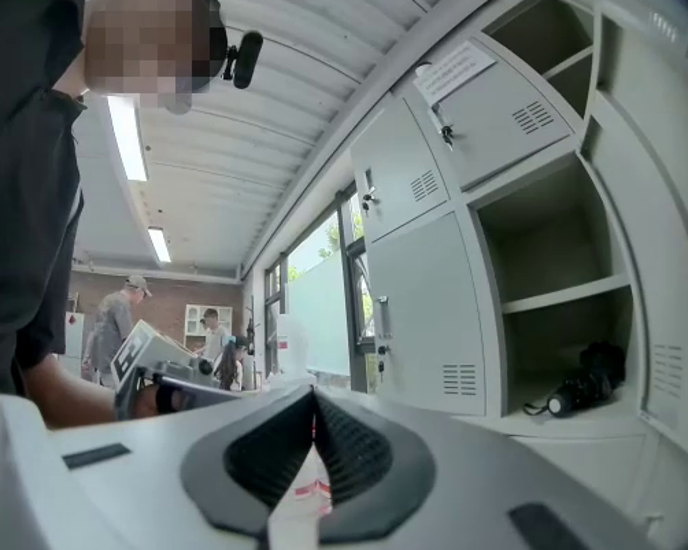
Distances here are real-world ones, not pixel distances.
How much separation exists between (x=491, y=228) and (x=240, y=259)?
4.726 metres

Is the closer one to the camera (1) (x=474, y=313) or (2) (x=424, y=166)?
(1) (x=474, y=313)

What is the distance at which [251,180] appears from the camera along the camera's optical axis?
2.238m

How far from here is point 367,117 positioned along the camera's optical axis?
1.435m

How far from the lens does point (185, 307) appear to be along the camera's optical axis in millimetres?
3799

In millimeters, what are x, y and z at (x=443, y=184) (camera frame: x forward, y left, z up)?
(456, -237, 216)

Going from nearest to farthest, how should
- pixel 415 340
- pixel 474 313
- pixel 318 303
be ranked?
pixel 474 313 < pixel 415 340 < pixel 318 303

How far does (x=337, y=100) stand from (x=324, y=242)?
1.518 metres

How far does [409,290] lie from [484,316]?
18.2cm

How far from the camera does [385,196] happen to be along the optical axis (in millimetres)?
609

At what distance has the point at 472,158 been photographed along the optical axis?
1.270 ft

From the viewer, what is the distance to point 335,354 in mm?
2021

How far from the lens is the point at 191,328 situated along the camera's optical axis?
3.736 metres

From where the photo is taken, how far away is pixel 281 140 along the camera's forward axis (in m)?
1.799

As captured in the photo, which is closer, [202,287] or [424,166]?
[424,166]

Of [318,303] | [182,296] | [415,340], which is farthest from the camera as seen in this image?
[182,296]

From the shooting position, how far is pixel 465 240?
40.5 cm

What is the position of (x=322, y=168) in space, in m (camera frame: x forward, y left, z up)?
(1.964, 0.200, 1.078)

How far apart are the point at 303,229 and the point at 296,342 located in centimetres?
188.0

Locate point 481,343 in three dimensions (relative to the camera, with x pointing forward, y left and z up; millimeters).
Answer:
(349, -265, -126)

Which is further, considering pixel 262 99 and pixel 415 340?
pixel 262 99

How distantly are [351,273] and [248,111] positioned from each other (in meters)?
1.719

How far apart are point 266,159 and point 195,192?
1105mm
